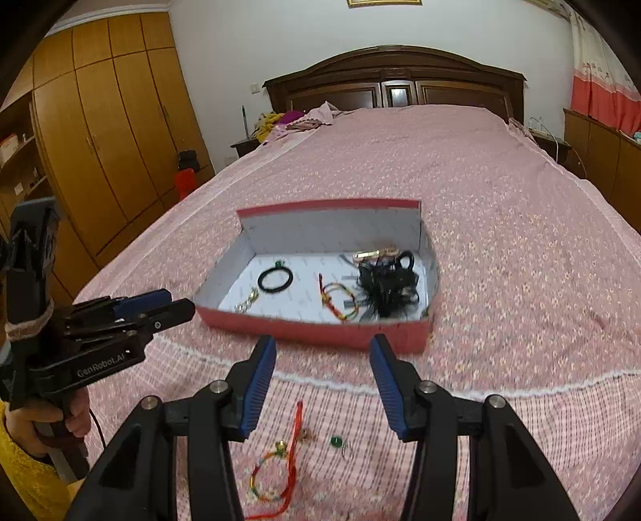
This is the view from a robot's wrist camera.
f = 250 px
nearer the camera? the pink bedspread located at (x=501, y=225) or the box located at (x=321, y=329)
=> the box
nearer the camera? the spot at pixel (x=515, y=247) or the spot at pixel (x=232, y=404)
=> the spot at pixel (x=232, y=404)
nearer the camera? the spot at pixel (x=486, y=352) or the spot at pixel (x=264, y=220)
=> the spot at pixel (x=486, y=352)
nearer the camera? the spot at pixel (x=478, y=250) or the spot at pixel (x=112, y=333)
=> the spot at pixel (x=112, y=333)
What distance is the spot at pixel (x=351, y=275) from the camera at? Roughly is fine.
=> approximately 0.32 m
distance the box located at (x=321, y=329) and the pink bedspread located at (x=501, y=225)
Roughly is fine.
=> approximately 0.34 m
